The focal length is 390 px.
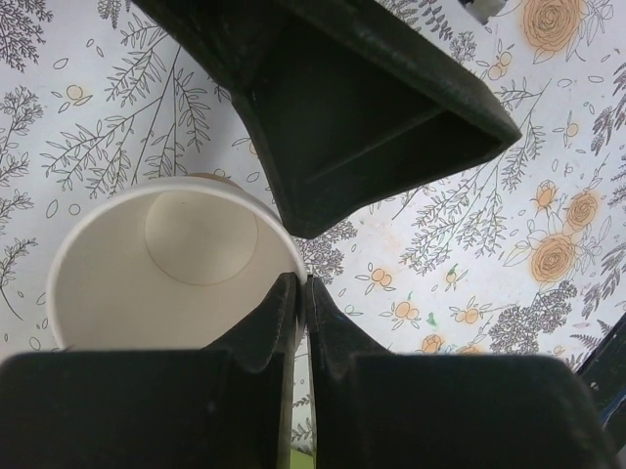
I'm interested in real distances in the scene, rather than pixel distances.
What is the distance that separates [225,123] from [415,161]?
0.141 m

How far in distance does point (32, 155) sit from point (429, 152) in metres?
0.204

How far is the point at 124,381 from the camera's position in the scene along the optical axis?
1.24 inches

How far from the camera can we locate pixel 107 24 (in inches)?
7.45

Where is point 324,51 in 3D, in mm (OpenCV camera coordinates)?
(4, -37, 77)

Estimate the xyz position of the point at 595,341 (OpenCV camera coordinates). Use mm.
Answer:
(258, 92, 338)

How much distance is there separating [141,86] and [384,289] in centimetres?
19.8

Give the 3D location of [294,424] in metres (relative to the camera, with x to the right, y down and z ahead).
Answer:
(-0.008, 0.144, 0.294)

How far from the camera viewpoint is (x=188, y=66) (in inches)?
7.98

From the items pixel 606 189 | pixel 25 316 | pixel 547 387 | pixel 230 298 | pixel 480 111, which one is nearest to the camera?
pixel 547 387

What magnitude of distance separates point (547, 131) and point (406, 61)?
0.250 metres

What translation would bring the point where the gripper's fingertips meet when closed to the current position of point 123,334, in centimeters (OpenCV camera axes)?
(-7.4, 2.2, 0.8)

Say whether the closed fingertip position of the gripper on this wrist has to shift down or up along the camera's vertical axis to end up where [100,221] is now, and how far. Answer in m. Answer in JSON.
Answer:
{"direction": "up", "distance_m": 0.024}

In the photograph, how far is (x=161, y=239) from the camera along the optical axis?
7.38 inches

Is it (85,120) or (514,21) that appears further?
(514,21)

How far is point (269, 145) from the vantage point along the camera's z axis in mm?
92

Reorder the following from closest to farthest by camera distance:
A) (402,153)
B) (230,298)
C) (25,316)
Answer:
1. (402,153)
2. (230,298)
3. (25,316)

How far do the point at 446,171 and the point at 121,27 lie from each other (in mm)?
182

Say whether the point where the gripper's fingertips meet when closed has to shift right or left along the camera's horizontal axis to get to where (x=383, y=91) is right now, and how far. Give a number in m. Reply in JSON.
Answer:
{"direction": "right", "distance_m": 0.019}

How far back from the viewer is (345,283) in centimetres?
26.5

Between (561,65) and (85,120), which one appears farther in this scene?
(561,65)

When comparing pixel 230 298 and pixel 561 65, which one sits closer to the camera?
pixel 230 298

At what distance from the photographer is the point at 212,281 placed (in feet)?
0.669

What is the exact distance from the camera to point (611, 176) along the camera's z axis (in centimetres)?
28.6

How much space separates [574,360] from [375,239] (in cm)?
23.7

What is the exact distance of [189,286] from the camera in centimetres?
19.9

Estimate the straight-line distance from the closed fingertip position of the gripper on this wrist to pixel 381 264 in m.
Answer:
0.129
